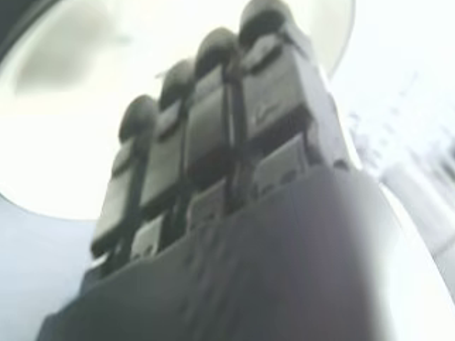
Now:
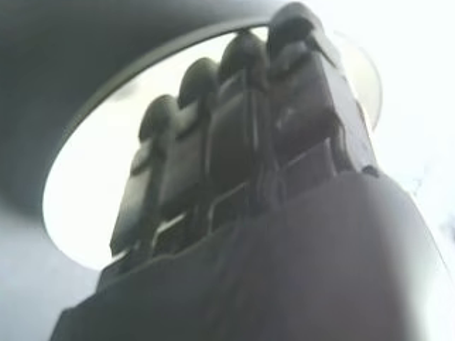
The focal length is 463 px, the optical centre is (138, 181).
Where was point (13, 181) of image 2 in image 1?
out of view
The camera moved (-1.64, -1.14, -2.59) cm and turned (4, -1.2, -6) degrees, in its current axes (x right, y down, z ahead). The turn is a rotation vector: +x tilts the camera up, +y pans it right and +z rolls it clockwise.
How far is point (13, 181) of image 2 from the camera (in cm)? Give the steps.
Match in image 1: out of view, so can't triangulate
Depth ≈ 25.4 cm
